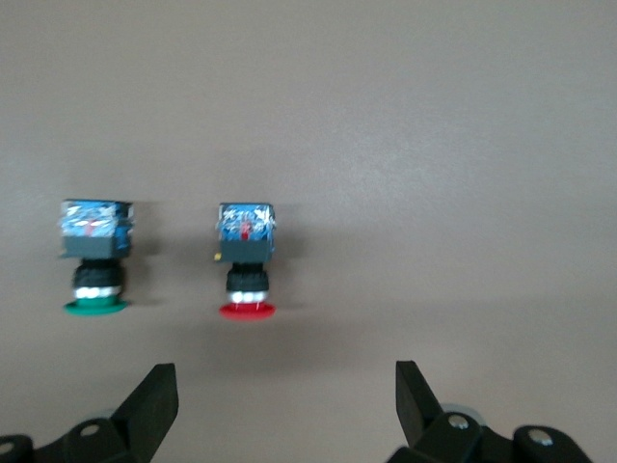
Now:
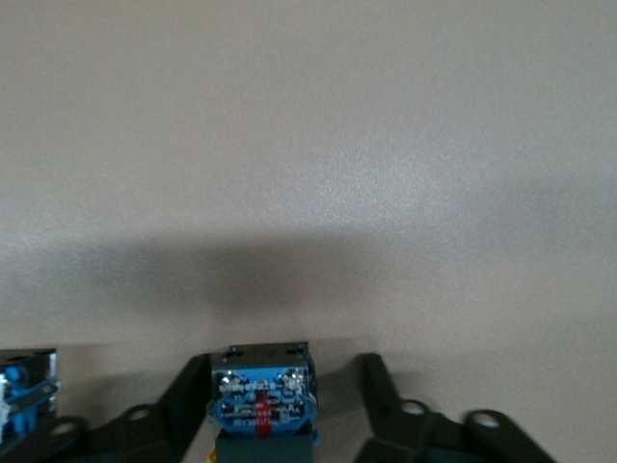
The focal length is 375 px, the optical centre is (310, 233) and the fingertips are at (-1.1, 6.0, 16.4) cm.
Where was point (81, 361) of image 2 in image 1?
[146, 210]
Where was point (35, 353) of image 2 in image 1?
[122, 202]
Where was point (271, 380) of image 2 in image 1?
[250, 211]
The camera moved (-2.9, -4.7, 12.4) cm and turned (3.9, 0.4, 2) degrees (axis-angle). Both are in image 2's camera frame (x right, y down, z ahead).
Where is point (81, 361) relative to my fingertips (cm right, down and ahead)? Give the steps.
Same point in image 1: (146, 210)
Lens distortion: small
With the camera's turn undone = (146, 210) rotated by (-3.9, -0.4, -2) degrees = (143, 241)
Parallax in y = 241 - 361 = -120 px
Pixels from centre = 241 - 233 = 8 px
Depth = (focal length * move down - pixels from centre * move ahead) / parallax = (375 * (-4.7) - 8 * 12.4) / (-120) = (-1762.5 - 99.2) / (-120) = -1861.7 / (-120) = 15.5 cm
Right of the camera ~ -9.6 cm
Down from the camera ~ 5.4 cm
Offset = (right, down, depth) - fingertips = (-9.6, 5.4, 15.5) - (-1.1, 6.0, 16.4) = (-8.5, -0.6, -0.9) cm
Between the fingers? no
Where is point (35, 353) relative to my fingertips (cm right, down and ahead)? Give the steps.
Same point in image 1: (122, 202)
Lens distortion: small
With the camera's turn undone = (122, 202) rotated by (-3.9, -0.4, -2) degrees = (119, 234)
Parallax in y = 234 - 353 = -119 px
Pixels from centre = 234 - 233 = 1 px
Depth = (focal length * move down - pixels from centre * move ahead) / parallax = (375 * (-4.7) - 1 * 12.4) / (-119) = (-1762.5 - 12.4) / (-119) = -1774.9 / (-119) = 14.9 cm
Right of the camera ~ -11.1 cm
Down from the camera ~ 4.9 cm
Offset = (right, down, depth) - fingertips = (-11.1, 4.9, 14.9) - (-1.1, 6.0, 16.4) = (-10.0, -1.1, -1.5) cm
Between the fingers? no
